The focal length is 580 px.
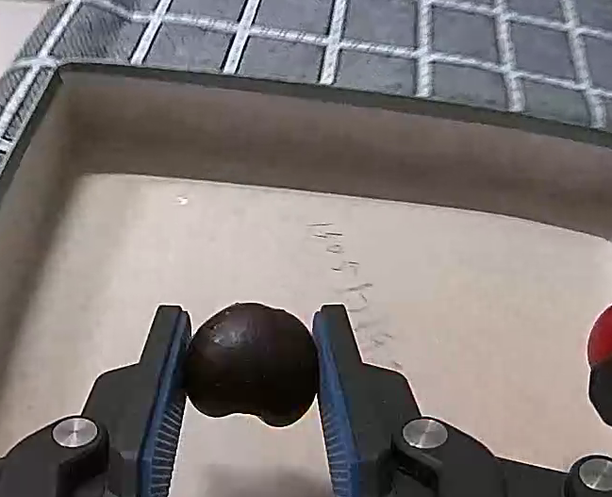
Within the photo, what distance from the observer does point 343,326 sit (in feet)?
0.376

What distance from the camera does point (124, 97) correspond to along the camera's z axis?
177 millimetres

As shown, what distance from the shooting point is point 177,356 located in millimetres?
105

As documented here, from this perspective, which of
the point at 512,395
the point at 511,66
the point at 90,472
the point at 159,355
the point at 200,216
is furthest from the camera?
the point at 511,66

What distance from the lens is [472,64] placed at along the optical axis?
9.23 inches

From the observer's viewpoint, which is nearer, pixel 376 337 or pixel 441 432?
pixel 441 432

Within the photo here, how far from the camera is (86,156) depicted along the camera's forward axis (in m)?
0.187

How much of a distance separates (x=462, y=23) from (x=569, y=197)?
0.105m

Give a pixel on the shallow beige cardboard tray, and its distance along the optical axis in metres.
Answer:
(483, 180), 0.192 metres

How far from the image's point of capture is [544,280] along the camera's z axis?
0.186m

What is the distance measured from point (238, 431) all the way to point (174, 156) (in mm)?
93

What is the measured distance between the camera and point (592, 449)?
161 mm

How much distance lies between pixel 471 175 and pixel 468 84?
0.059 meters

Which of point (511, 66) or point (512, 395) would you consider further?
point (511, 66)

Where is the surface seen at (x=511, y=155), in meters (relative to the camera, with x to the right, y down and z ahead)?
(0.069, -0.029, 0.184)

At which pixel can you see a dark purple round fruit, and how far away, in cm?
(249, 364), 10.7 cm

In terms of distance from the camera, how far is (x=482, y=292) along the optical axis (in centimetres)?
18.3

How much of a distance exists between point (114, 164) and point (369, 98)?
0.293 feet

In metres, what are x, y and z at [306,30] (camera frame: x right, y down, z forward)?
(0.001, -0.093, 0.237)
